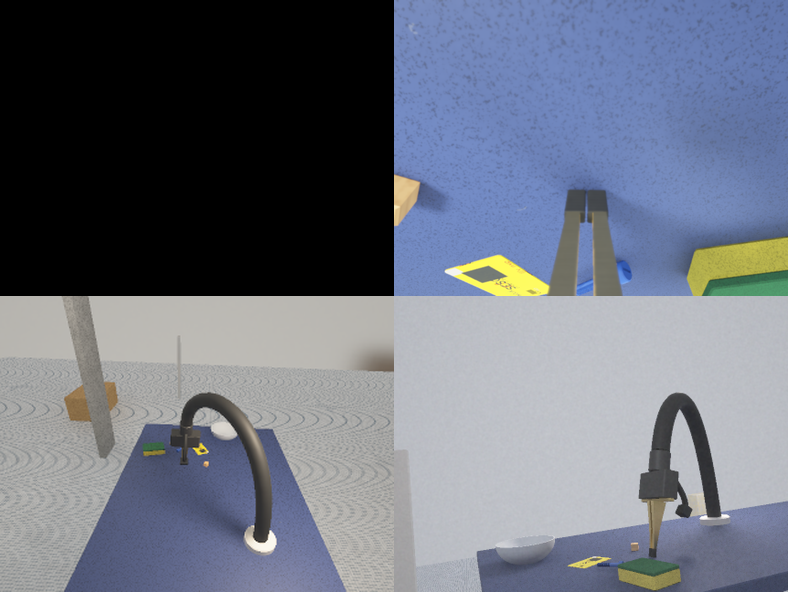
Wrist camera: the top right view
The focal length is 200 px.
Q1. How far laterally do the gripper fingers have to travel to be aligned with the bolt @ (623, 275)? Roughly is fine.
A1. Probably 0.03 m to the right.

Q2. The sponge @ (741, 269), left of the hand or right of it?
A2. Should be right.

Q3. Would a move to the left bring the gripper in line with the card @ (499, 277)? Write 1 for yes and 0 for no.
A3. 1

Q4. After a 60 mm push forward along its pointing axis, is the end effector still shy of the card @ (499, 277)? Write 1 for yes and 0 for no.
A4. 0

